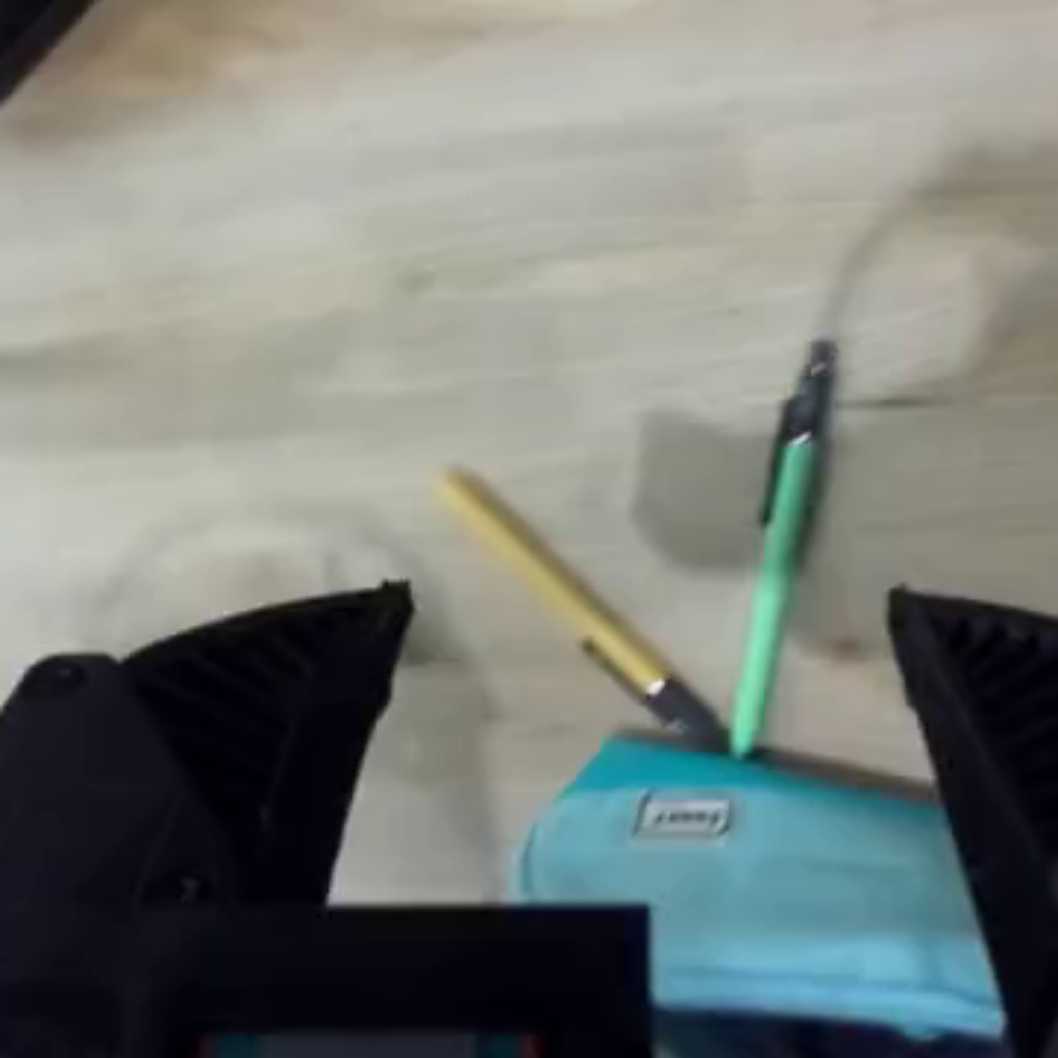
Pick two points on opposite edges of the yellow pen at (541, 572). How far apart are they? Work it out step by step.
Real size ≈ 14.2 cm
Edge pixels: (444, 475), (716, 747)
Size in pixels = √((716 − 444)² + (747 − 475)²) = 385 px
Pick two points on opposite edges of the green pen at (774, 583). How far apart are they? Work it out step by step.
Real size ≈ 14.5 cm
Edge pixels: (745, 752), (817, 341)
Size in pixels = √((817 − 745)² + (752 − 341)²) = 417 px
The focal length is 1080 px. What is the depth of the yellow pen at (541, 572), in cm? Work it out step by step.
Depth = focal length × real size ÷ size in pixels = 1080 × 14.2 ÷ 385 = 39.8 cm
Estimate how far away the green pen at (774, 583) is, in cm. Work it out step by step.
Depth = focal length × real size ÷ size in pixels = 1080 × 14.5 ÷ 417 = 37.6 cm
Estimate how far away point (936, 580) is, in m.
0.36
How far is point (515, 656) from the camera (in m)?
0.41
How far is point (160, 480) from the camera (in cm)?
44.7
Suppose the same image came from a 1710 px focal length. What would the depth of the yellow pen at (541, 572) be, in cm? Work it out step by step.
Depth = focal length × real size ÷ size in pixels = 1710 × 14.2 ÷ 385 = 63.1 cm
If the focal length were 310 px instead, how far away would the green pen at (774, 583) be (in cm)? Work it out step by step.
Depth = focal length × real size ÷ size in pixels = 310 × 14.5 ÷ 417 = 10.8 cm
